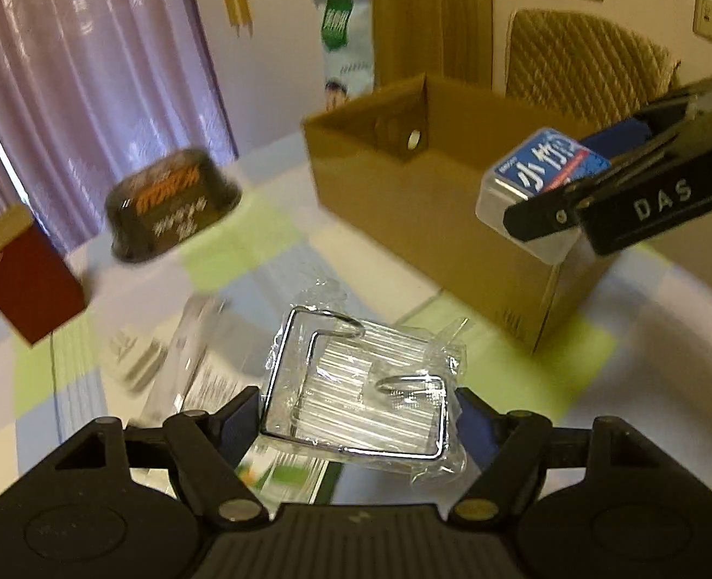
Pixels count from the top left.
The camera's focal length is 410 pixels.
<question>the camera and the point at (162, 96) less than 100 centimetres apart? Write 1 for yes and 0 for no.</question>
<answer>0</answer>
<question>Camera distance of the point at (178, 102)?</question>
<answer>123.5 centimetres</answer>
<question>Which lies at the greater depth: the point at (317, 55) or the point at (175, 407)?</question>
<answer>the point at (317, 55)</answer>
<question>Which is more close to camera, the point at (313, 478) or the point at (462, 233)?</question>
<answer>the point at (313, 478)</answer>
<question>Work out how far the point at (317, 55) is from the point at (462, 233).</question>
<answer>59.2 centimetres</answer>
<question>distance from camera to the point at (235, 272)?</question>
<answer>46.0 centimetres</answer>
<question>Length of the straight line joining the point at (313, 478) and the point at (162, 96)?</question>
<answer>139.3 centimetres</answer>
